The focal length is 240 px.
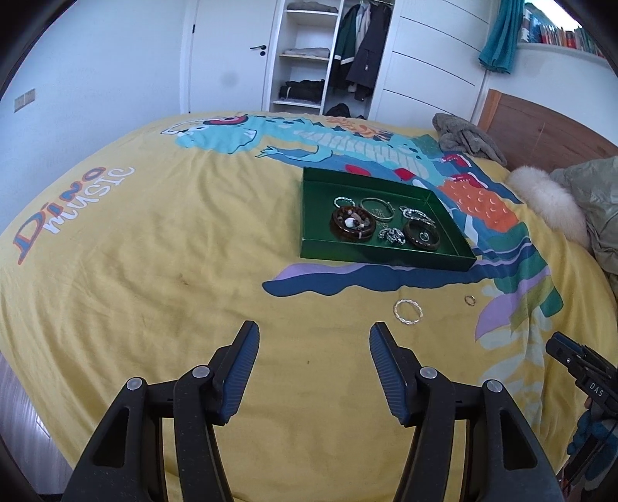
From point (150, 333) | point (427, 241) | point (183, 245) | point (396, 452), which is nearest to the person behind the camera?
point (396, 452)

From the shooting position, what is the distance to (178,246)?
0.300 meters

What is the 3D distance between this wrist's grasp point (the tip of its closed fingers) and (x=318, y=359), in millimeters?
120

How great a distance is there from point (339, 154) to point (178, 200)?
1.431ft

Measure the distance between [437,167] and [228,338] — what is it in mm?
816

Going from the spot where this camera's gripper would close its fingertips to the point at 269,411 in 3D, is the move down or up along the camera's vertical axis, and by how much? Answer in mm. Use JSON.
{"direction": "down", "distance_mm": 102}

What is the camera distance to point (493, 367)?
228 millimetres

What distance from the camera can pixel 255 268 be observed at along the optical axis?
1.001 feet

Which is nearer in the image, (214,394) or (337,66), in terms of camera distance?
(214,394)

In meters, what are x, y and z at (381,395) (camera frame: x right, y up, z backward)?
(0.068, -0.134, -0.208)

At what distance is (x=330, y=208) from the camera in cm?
41.5

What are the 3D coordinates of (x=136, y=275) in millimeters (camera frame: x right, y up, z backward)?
(-235, -17, -250)

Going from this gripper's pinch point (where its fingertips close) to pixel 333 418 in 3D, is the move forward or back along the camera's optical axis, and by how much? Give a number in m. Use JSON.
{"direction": "forward", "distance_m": 0.059}

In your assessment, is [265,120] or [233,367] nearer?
[233,367]

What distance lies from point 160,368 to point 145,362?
0.020 metres

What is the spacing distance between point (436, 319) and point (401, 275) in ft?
0.272

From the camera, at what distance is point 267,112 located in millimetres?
983

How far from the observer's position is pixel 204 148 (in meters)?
0.540

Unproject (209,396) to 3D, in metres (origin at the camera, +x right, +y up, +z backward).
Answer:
(-0.036, -0.045, -0.066)

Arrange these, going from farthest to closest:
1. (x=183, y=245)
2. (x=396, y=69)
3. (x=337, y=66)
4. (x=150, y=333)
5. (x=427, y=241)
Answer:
(x=337, y=66) → (x=396, y=69) → (x=427, y=241) → (x=183, y=245) → (x=150, y=333)

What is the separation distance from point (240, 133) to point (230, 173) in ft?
1.032

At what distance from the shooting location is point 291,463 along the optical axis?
155 mm

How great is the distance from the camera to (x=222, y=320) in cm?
24.6

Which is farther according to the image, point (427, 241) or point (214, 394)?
point (427, 241)

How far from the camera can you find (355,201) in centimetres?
44.5

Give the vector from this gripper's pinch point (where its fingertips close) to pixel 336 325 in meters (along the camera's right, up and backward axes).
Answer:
(0.025, -0.036, -0.132)

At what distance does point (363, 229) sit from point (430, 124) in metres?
1.522
